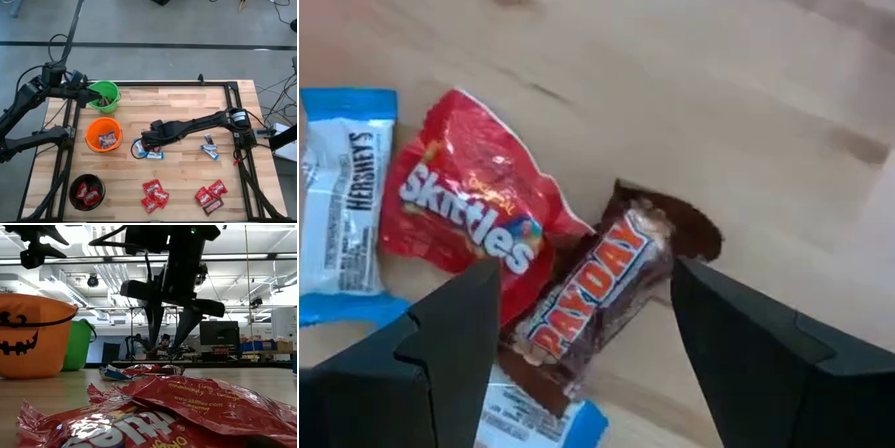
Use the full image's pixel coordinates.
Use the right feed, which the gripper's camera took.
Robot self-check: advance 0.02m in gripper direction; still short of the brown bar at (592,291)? Yes.
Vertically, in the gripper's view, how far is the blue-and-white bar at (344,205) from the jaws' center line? 0.002m up.
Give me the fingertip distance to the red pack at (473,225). About 0.058m.
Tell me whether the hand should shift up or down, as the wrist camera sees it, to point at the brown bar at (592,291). Down.
